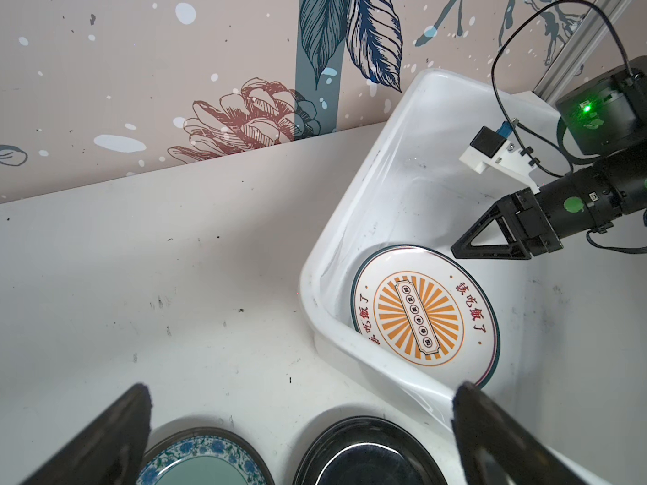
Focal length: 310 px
### To protect a centred gripper from the plastic bin at pixel (609, 378), on which side should a bumper pad go, right or left?
right

### Would the plastic bin at pixel (609, 378) mostly fit inside a crop of the image's right half?
yes

